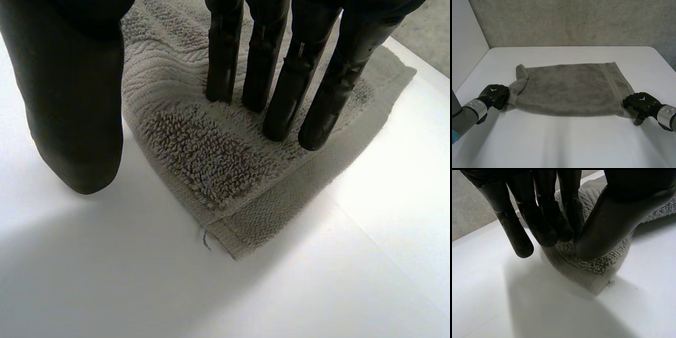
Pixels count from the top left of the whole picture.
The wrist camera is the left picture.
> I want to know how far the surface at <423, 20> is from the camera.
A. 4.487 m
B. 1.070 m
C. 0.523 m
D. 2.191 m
C.
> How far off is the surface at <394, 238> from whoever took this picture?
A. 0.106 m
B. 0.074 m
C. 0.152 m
C.
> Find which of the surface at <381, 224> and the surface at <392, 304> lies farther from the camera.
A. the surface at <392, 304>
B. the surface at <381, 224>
B.
